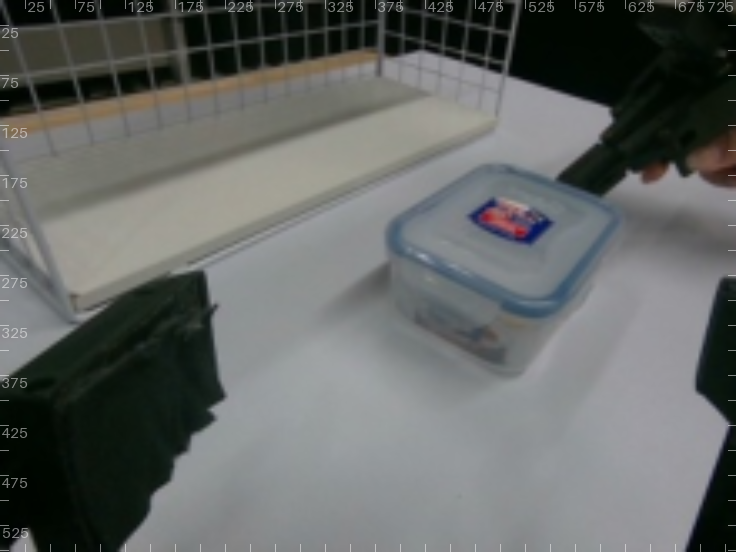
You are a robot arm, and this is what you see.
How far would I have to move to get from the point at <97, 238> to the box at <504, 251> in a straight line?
21.9 cm.
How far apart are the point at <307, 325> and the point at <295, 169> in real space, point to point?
15.0 cm.
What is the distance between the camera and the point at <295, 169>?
36.7 cm.
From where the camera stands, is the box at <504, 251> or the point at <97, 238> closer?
The box at <504, 251>.
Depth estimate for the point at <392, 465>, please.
19.7 cm.
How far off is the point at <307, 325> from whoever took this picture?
25.9 cm.
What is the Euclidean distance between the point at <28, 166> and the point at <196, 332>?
33.2 cm.
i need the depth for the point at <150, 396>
7.4 cm.
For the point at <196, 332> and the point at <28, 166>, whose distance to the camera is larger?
The point at <28, 166>.
